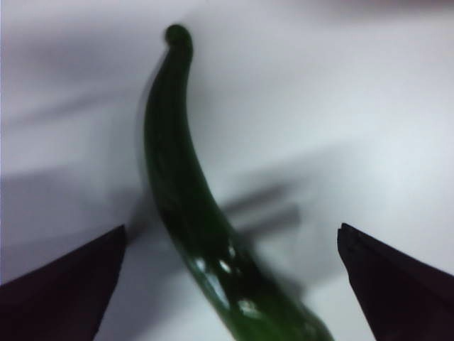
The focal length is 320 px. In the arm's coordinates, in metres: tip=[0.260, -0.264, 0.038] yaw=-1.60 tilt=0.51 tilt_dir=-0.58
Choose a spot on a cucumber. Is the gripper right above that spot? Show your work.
Cucumber: at (189, 199)
Going straight down, the gripper lands at: (232, 236)
Offset right in the image: about -0.019 m
Offset up in the image: about 0.014 m
Image right, in the arm's axes = (cos(yaw), sin(yaw)) = (cos(-1.60), sin(-1.60)) = (-0.029, -1.000)
Image up, in the arm's axes = (-sin(yaw), cos(yaw)) = (1.000, -0.029)
Move = offset right * image right + offset up * image up = -0.019 * (-0.029, -1.000) + 0.014 * (1.000, -0.029) = (0.015, 0.019) m
Goal = tip + move = (0.260, -0.264) + (0.015, 0.019) = (0.275, -0.245) m
Distance to move = sqrt(0.015^2 + 0.019^2) = 0.024 m
Lined up (within 0.02 m)? 0.024 >= 0.02, so no
